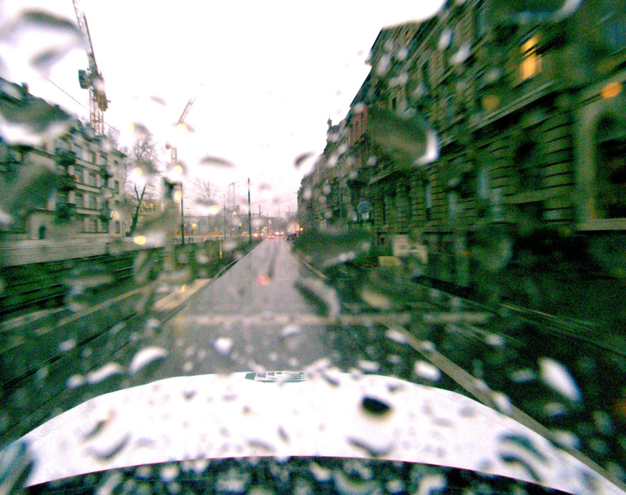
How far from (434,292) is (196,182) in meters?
13.6

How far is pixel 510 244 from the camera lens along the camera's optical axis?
17.6m

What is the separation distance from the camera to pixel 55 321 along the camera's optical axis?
13.1 ft

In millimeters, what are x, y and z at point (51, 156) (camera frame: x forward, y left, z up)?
(37941, 29524, 10026)

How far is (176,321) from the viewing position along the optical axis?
646 cm

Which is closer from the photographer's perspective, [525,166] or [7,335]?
[7,335]

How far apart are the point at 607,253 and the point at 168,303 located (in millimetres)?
13444

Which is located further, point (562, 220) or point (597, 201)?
point (562, 220)

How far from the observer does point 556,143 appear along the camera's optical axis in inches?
569

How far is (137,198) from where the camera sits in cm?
6348

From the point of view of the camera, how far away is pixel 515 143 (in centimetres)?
1689

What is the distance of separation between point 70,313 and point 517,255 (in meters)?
17.9

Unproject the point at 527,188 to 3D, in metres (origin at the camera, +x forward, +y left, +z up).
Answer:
(16.87, -8.98, 2.53)

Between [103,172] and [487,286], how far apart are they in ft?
174

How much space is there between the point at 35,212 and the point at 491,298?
42734 millimetres

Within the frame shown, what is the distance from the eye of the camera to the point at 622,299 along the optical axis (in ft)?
27.6

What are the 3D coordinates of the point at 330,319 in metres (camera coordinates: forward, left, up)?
(6.79, -0.27, -1.27)

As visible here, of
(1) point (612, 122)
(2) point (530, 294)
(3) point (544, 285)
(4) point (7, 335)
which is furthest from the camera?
(1) point (612, 122)

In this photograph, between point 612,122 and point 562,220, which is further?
point 562,220

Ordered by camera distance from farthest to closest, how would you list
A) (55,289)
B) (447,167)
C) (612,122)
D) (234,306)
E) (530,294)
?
(447,167) → (612,122) → (530,294) → (234,306) → (55,289)

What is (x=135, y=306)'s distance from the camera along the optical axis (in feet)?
20.8

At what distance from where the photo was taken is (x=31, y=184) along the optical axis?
114ft

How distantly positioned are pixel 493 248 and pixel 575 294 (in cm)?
957
